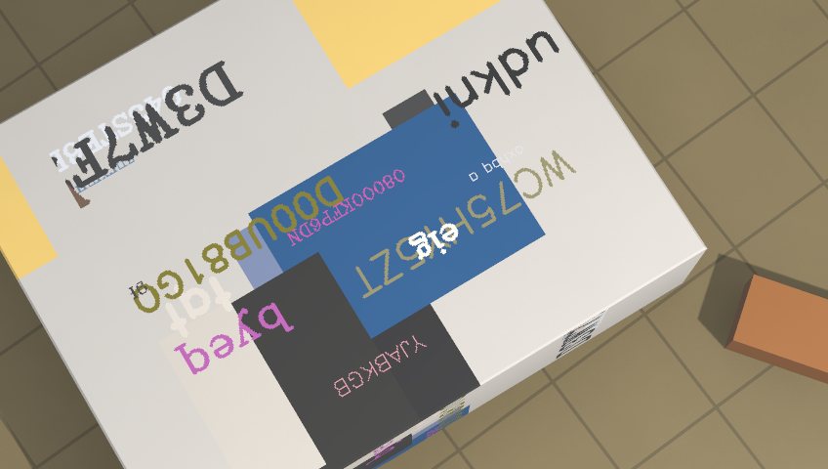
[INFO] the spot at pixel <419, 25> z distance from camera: 62 centimeters.
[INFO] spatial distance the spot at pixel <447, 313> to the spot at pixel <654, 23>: 16 centimeters.
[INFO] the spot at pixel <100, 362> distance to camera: 59 centimeters.
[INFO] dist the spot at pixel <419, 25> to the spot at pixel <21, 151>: 14 centimeters.
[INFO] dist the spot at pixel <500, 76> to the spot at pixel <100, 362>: 17 centimeters.
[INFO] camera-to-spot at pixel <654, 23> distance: 68 centimeters.
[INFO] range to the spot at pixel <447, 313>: 60 centimeters.
